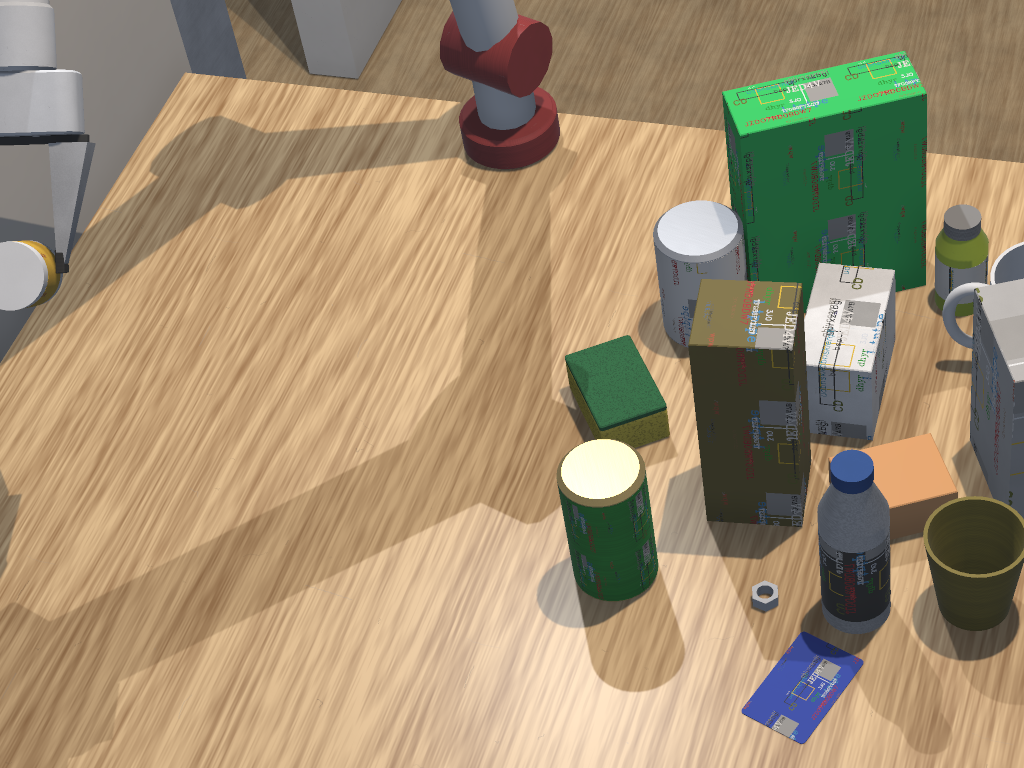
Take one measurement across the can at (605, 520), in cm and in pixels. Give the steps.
Actual span ≈ 6.5 cm
Endpoints: (565, 527), (651, 513)
Apparent span = sqrt((651 - 565)^2 + (527 - 513)^2) = 87 px
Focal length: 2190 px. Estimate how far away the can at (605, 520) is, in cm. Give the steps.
Distance = focal length * actual span / apparent span = 2190 * 6.5 / 87 = 163.6 cm
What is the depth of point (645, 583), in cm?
167.1
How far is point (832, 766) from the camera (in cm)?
155.3
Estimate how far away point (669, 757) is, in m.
1.576
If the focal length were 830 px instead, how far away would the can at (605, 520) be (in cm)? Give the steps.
Distance = focal length * actual span / apparent span = 830 * 6.5 / 87 = 62.0 cm
